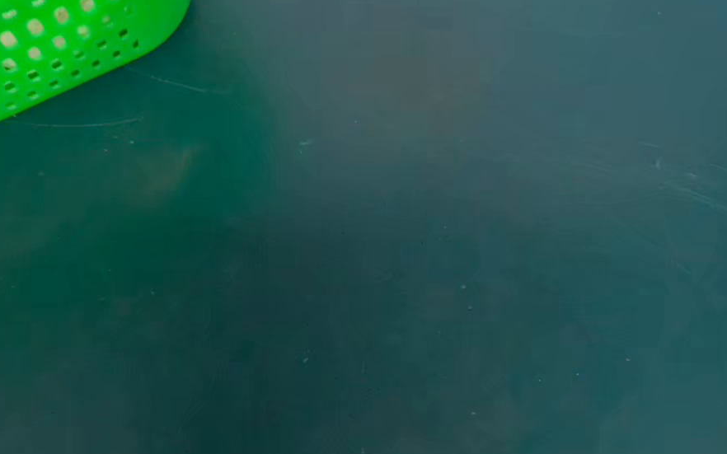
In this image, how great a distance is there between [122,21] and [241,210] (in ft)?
0.222

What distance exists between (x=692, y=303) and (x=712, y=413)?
0.038 metres

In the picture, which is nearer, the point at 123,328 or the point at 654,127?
the point at 123,328

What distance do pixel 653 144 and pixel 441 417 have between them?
141 mm

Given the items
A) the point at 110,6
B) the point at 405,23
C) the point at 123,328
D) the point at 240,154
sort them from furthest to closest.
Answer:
the point at 405,23, the point at 240,154, the point at 123,328, the point at 110,6

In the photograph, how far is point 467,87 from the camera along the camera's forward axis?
225 mm

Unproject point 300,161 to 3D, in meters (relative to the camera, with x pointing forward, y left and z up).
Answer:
(0.204, 0.024, 0.023)

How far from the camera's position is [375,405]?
187 millimetres

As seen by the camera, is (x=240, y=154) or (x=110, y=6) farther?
(x=240, y=154)

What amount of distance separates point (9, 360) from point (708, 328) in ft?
0.812

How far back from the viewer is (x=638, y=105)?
0.237 metres

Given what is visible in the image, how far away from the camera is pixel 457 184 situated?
0.697 feet

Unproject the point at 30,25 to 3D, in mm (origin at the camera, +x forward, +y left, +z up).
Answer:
(142, 86, 49)

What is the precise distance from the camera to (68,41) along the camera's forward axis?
0.525ft

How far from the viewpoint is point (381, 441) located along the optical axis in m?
0.185

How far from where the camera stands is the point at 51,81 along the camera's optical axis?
17.5 centimetres

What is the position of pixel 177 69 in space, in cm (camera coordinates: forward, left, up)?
(20.5, 6.9, 5.5)

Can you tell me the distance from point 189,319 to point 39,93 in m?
0.084

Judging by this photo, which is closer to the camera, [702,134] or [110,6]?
[110,6]

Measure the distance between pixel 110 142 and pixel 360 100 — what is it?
0.302 feet

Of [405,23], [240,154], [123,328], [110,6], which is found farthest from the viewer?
[405,23]

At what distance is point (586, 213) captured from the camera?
21.9 centimetres

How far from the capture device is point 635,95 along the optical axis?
9.37 inches
